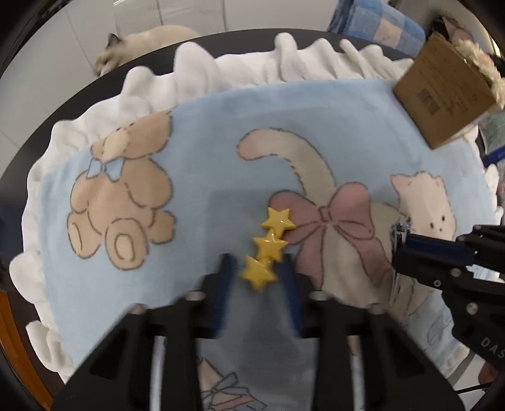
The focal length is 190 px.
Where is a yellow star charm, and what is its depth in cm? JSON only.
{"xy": [279, 221], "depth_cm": 11.8}
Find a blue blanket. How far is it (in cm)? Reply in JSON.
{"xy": [141, 214], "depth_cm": 11.0}
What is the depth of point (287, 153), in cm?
13.3
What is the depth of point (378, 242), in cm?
12.2
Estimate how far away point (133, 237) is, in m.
0.105
